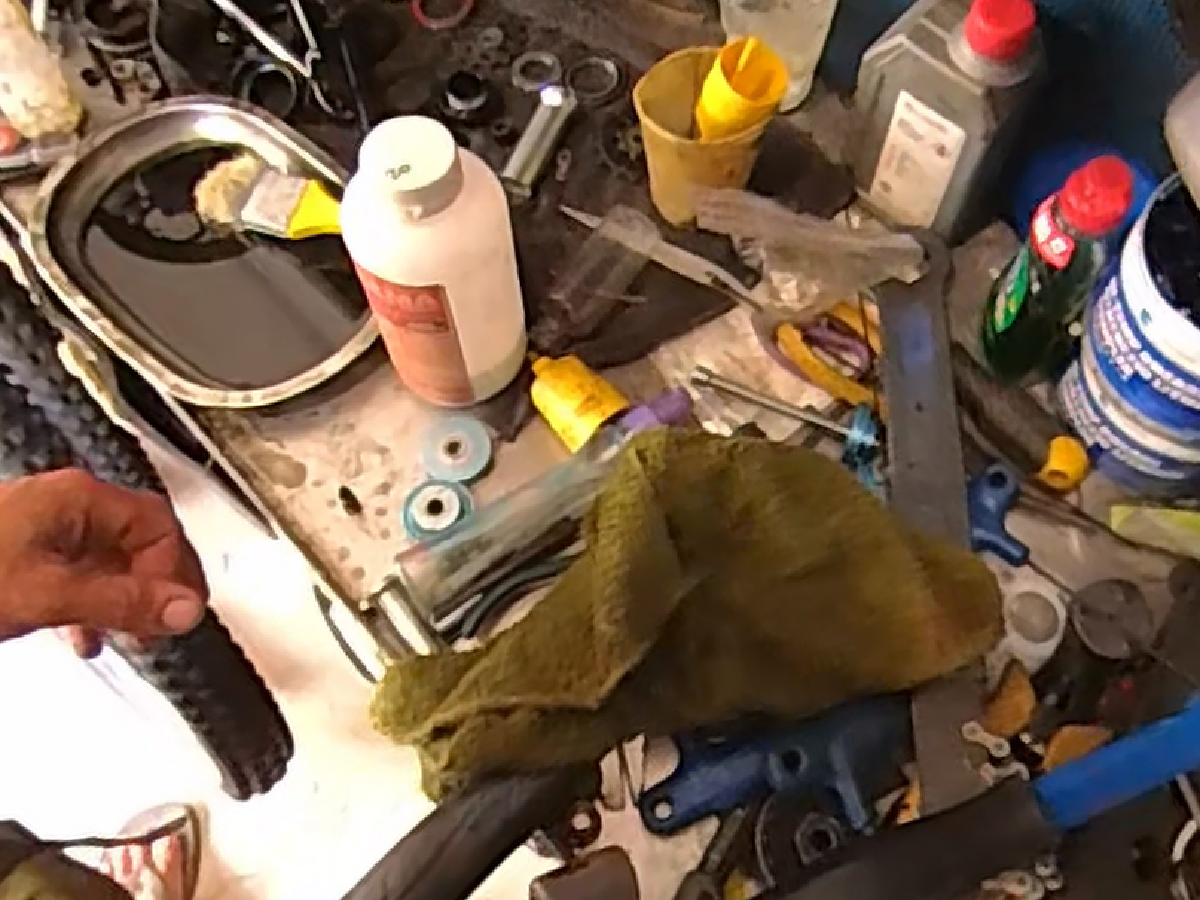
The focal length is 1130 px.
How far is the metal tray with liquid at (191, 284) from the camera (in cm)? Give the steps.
Opposite edges: (30, 251), (342, 253)
Physical span ≈ 17.9 cm
Span in the image = √((342 - 30)² + (253 - 251)²) = 312 px
Depth = focal length · physical span / span in the image = 1130 · 17.9 / 312 = 64.8 cm
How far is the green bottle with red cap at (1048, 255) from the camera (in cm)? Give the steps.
Opposite edges: (1104, 154), (1002, 380)
Physical span ≈ 12.6 cm
Span in the image = √((1104 - 1002)² + (380 - 154)²) = 248 px
Depth = focal length · physical span / span in the image = 1130 · 12.6 / 248 = 57.4 cm
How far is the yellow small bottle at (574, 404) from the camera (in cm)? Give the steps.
Opposite edges: (536, 358), (600, 430)
Physical span ≈ 5.2 cm
Span in the image = √((600 - 536)² + (430 - 358)²) = 96 px
Depth = focal length · physical span / span in the image = 1130 · 5.2 / 96 = 61.2 cm
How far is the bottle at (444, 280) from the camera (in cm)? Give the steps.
Opposite edges: (387, 118), (492, 397)
Physical span ≈ 14.4 cm
Span in the image = √((492 - 387)² + (397 - 118)²) = 298 px
Depth = focal length · physical span / span in the image = 1130 · 14.4 / 298 = 54.6 cm
